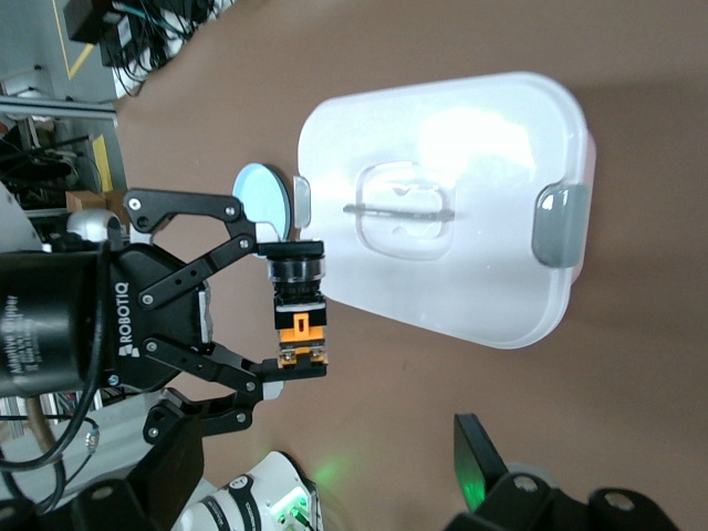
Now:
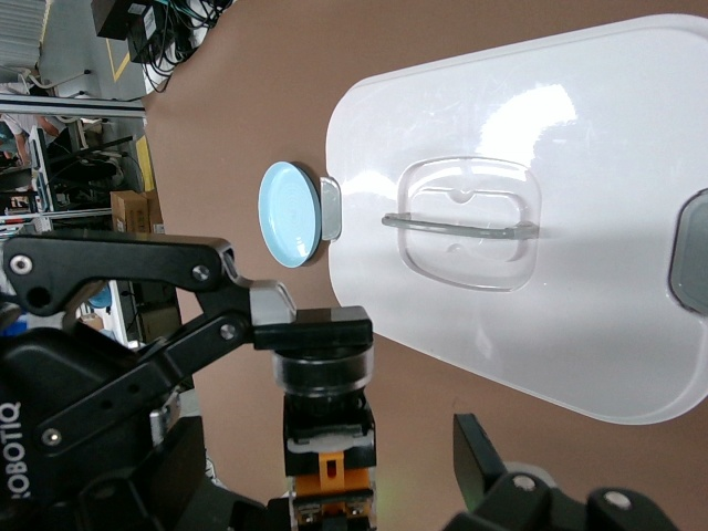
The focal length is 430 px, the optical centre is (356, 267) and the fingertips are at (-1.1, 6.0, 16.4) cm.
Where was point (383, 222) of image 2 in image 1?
[344, 211]
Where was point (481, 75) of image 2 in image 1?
[414, 104]
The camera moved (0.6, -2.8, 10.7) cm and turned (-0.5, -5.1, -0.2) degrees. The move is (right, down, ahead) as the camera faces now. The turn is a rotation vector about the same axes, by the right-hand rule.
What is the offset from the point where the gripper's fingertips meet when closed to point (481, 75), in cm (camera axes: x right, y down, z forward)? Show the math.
In image 1: (414, 104)
Lens distortion: small
Without the rotation = (414, 104) rotated by (0.5, 5.1, 0.2) degrees = (454, 97)
Shift in x = 454 - 481 = -27 px
Pixels from centre = 454 - 356 = 98 px
Depth = (focal length * move right - pixels from centre * move ahead) / shift = (430 * 0.6 - 98 * 10.7) / (-27) = (258 - 1048.6) / (-27) = -790.6 / (-27) = 29.3 cm
Right of the camera = (x - centre x) * depth / focal length = (481 - 356) * 29.3 / 430 = 8.5 cm
Down from the camera = (y - centre y) * depth / focal length = (75 - 267) * 29.3 / 430 = -13.1 cm
Offset = (right, down, depth) - fingertips = (8.5, -13.1, 29.3) - (-1.1, 6.0, 16.4) = (9.6, -19.1, 12.9) cm
Between the fingers? no
